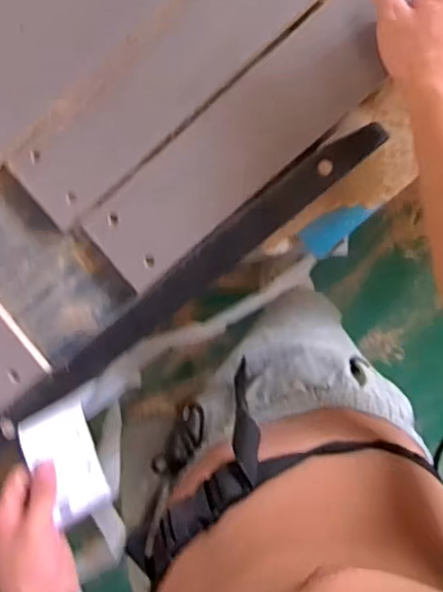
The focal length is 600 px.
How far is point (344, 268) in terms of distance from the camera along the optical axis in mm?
1507

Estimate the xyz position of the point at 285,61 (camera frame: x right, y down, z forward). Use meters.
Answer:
(0.066, -0.243, 0.611)

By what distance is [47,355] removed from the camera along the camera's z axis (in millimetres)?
700

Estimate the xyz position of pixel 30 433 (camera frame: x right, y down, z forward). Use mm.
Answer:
(-178, 127, 568)

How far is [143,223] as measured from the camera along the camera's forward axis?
647 mm

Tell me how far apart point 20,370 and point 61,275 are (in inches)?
4.55

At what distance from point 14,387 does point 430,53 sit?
0.540 meters

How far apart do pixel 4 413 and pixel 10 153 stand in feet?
0.941

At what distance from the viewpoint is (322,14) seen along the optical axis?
0.600 meters

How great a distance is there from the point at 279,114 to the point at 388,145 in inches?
6.07

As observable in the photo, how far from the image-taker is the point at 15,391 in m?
0.681

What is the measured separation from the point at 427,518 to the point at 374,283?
1093mm

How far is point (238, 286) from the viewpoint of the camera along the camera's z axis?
1494 millimetres

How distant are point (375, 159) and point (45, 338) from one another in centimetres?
43.8

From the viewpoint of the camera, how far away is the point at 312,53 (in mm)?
610

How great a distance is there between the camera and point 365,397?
1.969 feet

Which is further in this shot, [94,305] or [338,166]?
[94,305]

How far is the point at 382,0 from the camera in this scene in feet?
1.631

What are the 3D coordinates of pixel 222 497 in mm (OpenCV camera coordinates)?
(0, 159, 498)

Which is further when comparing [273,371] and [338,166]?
[273,371]
